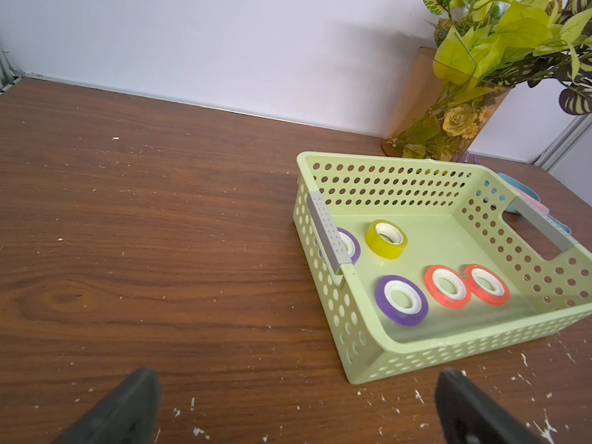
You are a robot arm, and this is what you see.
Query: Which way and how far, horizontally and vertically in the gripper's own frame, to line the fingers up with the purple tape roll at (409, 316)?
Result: right 11.1 cm / down 12.1 cm
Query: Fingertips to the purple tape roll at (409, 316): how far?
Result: 21.9 cm
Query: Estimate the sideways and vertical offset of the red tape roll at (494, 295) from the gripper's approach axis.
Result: right 23.5 cm / down 14.1 cm
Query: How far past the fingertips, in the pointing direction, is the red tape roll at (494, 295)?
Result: 19.6 cm
